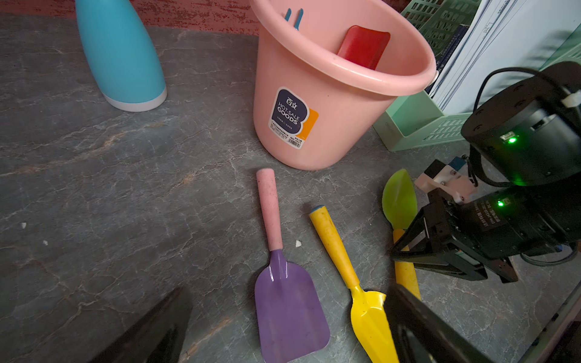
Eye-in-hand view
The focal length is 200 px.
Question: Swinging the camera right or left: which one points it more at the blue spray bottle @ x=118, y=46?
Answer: left

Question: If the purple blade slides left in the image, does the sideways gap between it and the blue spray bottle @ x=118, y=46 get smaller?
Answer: yes

